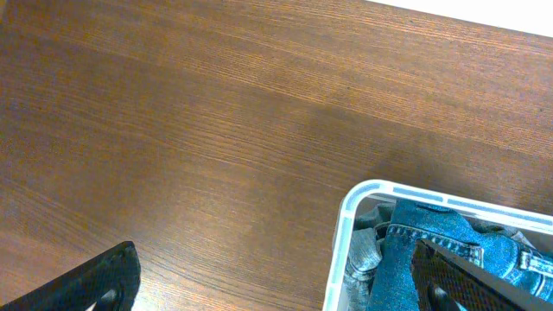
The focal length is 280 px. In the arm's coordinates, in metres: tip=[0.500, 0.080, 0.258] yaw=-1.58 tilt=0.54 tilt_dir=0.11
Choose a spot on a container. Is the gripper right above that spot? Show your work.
Container: pixel (383, 190)
Where the gripper would land: (292, 199)
Gap right in the picture ≈ 0.075 m
Gap up in the picture ≈ 0.019 m
Picture right, in the arm's axes = (cos(yaw), sin(yaw)) = (cos(-1.58), sin(-1.58)) = (-0.009, -1.000)
Picture up, in the arm's axes = (-sin(yaw), cos(yaw)) = (1.000, -0.009)
Move = gap right × picture right + gap up × picture up = 0.075 × (-0.009, -1.000) + 0.019 × (1.000, -0.009) = (0.018, -0.075) m
Target = tip + move = (0.500, 0.080) + (0.018, -0.075) = (0.518, 0.005) m
Length of the move = √(0.018² + (-0.075)²) = 0.077 m
Lined up (within 0.02 m)? 0.077 ≥ 0.02, so no
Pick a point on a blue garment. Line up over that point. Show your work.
Blue garment: pixel (504, 255)
Where the gripper would land: (292, 199)
Gap right in the picture ≈ 0.177 m
Gap up in the picture ≈ -0.034 m
Picture right, in the arm's axes = (cos(yaw), sin(yaw)) = (cos(-1.58), sin(-1.58)) = (-0.009, -1.000)
Picture up, in the arm's axes = (-sin(yaw), cos(yaw)) = (1.000, -0.009)
Move = gap right × picture right + gap up × picture up = 0.177 × (-0.009, -1.000) + (-0.034) × (1.000, -0.009) = (-0.036, -0.177) m
Target = tip + move = (0.500, 0.080) + (-0.036, -0.177) = (0.464, -0.097) m
Length of the move = √((-0.036)² + (-0.177)²) = 0.181 m
Lined up before moving (within 0.02 m)? 0.181 ≥ 0.02, so no
